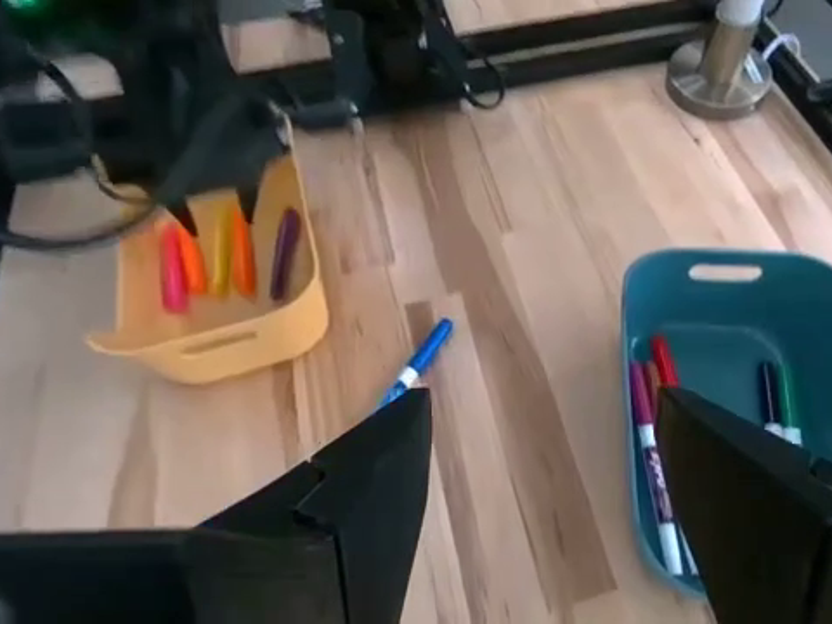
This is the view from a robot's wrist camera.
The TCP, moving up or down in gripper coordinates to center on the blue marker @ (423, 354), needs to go 0.114 meters down.
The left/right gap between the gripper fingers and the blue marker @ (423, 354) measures 0.064 meters left.
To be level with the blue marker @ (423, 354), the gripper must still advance 0.270 meters.
